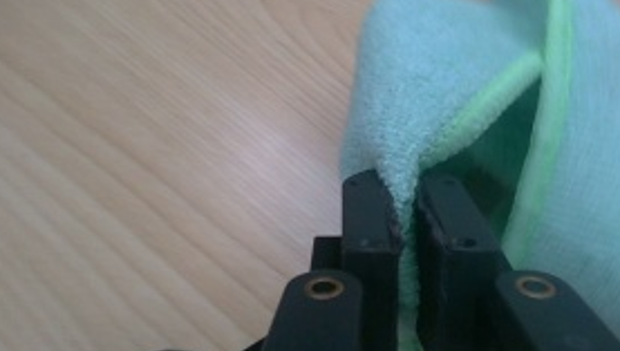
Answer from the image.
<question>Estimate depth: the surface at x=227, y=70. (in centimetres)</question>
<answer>22.5</answer>
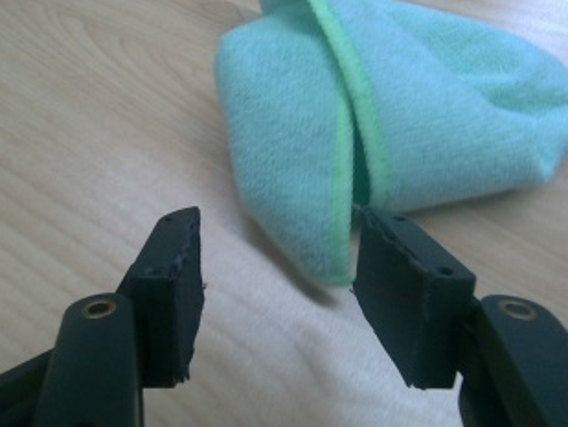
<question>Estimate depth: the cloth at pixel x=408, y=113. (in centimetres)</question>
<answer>15.5</answer>
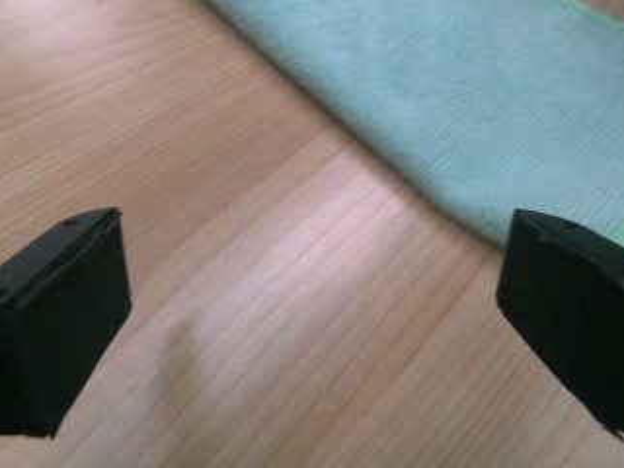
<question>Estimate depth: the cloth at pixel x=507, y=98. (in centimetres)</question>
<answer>17.7</answer>
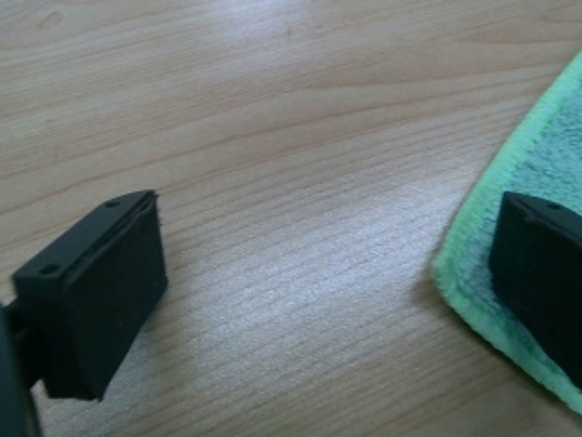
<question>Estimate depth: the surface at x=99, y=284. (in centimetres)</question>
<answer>6.8</answer>
